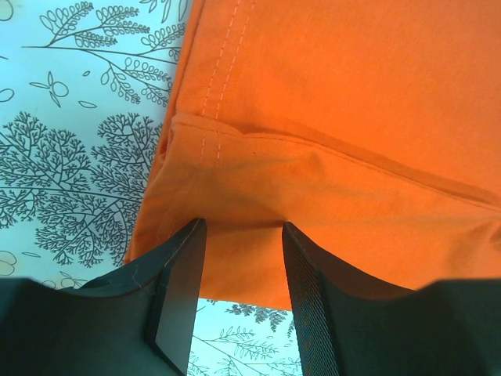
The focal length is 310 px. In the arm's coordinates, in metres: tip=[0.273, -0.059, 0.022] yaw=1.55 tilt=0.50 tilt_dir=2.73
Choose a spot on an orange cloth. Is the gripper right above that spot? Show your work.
Orange cloth: at (341, 119)
Going straight down, the gripper lands at: (239, 222)
Error right in the picture ≈ 0.049 m
Error up in the picture ≈ 0.050 m
Picture right, in the arm's axes = (cos(yaw), sin(yaw)) = (cos(1.55), sin(1.55)) = (0.021, 1.000)
Picture up, in the arm's axes = (-sin(yaw), cos(yaw)) = (-1.000, 0.021)
Move = error right × picture right + error up × picture up = 0.049 × (0.021, 1.000) + 0.050 × (-1.000, 0.021) = (-0.049, 0.050) m
Target = tip + move = (0.273, -0.059) + (-0.049, 0.050) = (0.224, -0.009) m
Distance to move = √((-0.049)² + 0.050²) = 0.070 m
Lined up (within 0.02 m)? 0.070 ≥ 0.02, so no
